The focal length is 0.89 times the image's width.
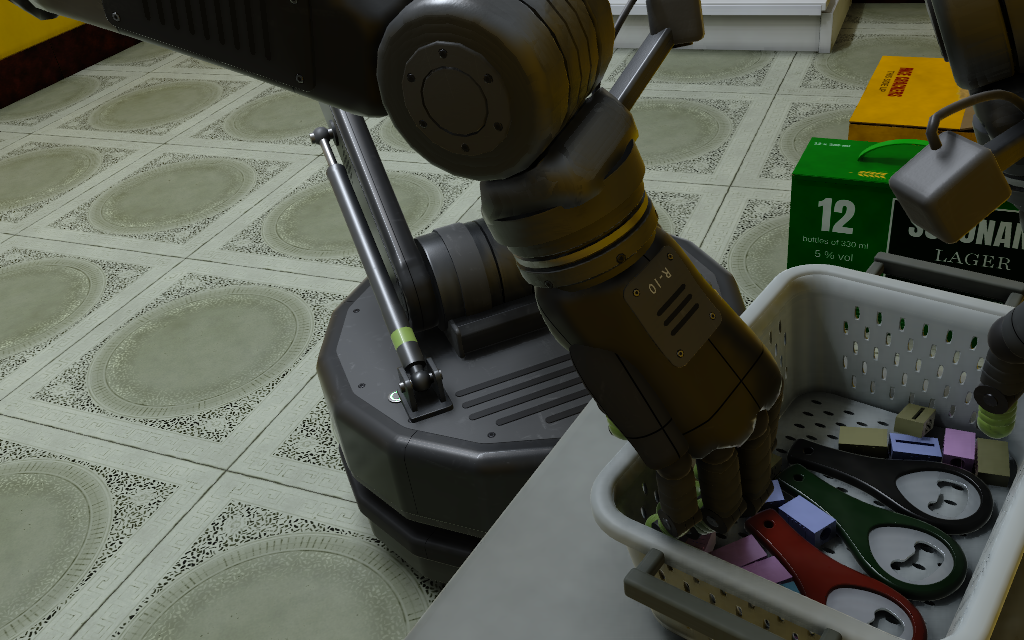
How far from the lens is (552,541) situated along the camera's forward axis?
0.516 m

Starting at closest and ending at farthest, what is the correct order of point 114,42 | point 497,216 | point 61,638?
1. point 497,216
2. point 61,638
3. point 114,42

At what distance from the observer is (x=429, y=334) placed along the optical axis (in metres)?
1.099

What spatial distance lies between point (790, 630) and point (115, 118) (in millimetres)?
2700

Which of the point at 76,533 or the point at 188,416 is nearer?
the point at 76,533

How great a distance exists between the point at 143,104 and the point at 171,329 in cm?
135.5

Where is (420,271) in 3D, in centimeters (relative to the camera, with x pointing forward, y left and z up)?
(103.0, 10.2, 5.4)

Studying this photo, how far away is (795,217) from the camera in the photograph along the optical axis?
4.455 feet

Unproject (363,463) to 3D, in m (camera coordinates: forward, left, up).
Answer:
(1.021, 0.165, -0.159)

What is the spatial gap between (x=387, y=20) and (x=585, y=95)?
76 millimetres

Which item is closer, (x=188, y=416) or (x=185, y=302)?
(x=188, y=416)

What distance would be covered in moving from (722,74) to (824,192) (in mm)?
1157

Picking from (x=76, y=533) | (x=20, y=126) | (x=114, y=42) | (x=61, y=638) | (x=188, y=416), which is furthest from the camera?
(x=114, y=42)

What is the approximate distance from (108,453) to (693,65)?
176.6cm

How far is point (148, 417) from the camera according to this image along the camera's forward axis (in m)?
1.447

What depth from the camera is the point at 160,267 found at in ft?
6.108

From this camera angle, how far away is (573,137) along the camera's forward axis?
13.09 inches

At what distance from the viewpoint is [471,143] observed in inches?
12.67

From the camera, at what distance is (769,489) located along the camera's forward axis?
16.42 inches

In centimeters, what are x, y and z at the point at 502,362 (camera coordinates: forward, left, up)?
(103.5, 1.1, -4.8)

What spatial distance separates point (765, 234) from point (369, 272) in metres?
0.902

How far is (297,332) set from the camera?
159.9 cm

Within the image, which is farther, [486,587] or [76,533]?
[76,533]
